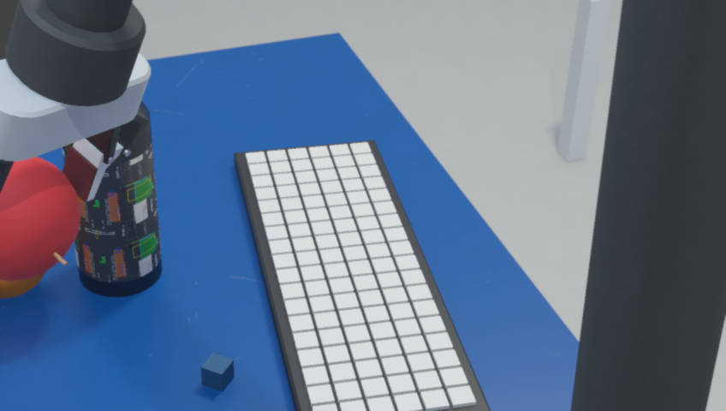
[request] Which sits closer to the camera, the cube at (217, 372) or point (11, 35), in this frame?
A. point (11, 35)
B. the cube at (217, 372)
[reply] A
[request] Could you estimate how far point (599, 145) is from the camera?
A. 268.2 centimeters
B. 172.7 centimeters
[reply] A
[request] What's the camera depth reading for the keyboard at (351, 284)?
A. 92.9 centimeters
B. 55.3 centimeters
[reply] A
[request] Figure out the depth difference between point (537, 123) and the closer point (578, 315)
A. 83.8 centimeters
B. 55.1 centimeters
[reply] B
[request] Point (648, 153) and point (249, 17): which of them is farther from the lens?
A. point (648, 153)
B. point (249, 17)
[reply] B
[request] How far off is point (282, 163) from whoever took this picture?
A. 106.4 centimeters
B. 227.4 centimeters
[reply] A
